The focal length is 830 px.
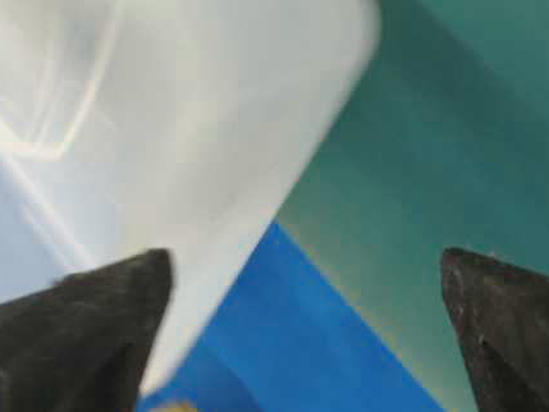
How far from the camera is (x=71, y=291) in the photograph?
12.4 centimetres

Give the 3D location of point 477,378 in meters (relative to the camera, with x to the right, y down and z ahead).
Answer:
(0.034, 0.029, 0.136)

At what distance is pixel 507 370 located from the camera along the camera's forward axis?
12.8 cm

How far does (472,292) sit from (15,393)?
76 mm

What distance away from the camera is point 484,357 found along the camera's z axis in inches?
5.25

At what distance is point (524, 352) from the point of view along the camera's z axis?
11.2 cm

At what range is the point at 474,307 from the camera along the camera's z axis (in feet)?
0.449

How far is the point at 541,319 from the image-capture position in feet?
0.349

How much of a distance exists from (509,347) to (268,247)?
0.258 metres

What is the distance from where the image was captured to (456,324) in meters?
0.151

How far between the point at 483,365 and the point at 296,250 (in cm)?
24.2

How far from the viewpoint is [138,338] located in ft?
0.449

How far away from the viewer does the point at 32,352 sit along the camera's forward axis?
98mm

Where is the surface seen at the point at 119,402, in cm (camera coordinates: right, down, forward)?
(-2.4, 3.0, 12.9)

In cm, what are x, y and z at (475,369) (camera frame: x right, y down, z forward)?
(3.4, 2.7, 13.7)
